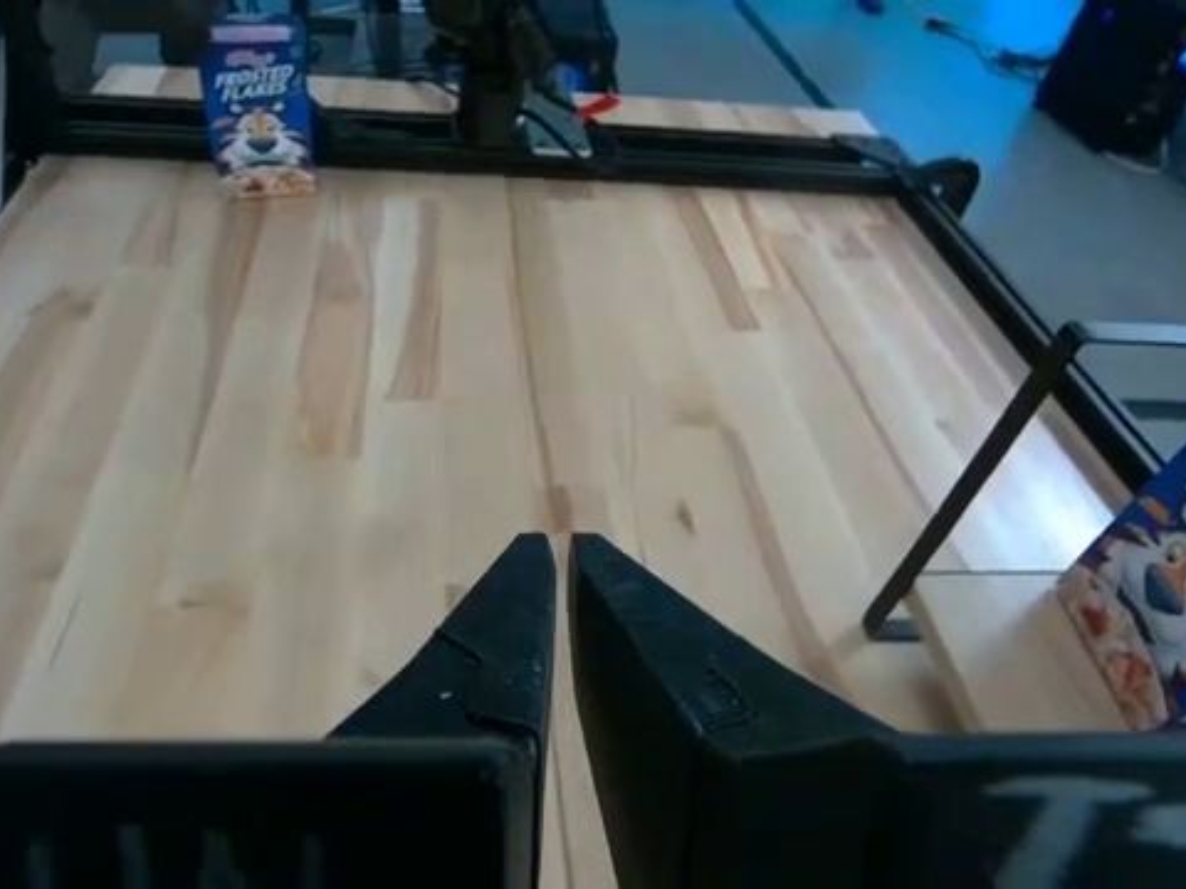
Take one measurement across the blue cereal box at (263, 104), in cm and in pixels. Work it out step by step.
Actual span ~ 7.2 cm
Edges: (206, 109), (309, 101)
Apparent span = sqrt((309 - 206)**2 + (109 - 101)**2) = 103 px
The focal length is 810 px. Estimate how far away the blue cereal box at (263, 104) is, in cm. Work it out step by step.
Distance = focal length * actual span / apparent span = 810 * 7.2 / 103 = 56.6 cm
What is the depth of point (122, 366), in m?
0.474
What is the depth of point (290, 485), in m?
0.420
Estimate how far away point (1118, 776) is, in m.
0.035
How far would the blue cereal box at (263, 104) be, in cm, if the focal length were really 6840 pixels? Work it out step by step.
Distance = focal length * actual span / apparent span = 6840 * 7.2 / 103 = 478.1 cm
